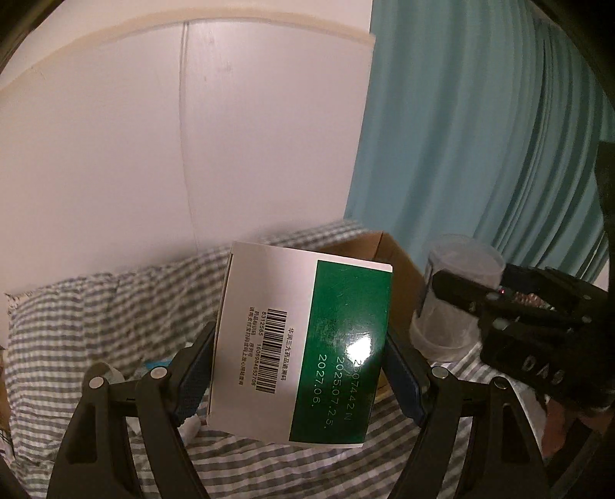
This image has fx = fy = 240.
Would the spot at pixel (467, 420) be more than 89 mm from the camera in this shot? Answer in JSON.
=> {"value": true}
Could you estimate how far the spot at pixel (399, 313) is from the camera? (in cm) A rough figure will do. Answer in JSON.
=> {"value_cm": 31}
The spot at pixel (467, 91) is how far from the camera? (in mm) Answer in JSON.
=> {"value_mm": 419}
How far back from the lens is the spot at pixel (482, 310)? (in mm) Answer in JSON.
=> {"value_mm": 60}
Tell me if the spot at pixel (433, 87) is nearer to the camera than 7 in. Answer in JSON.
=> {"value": false}
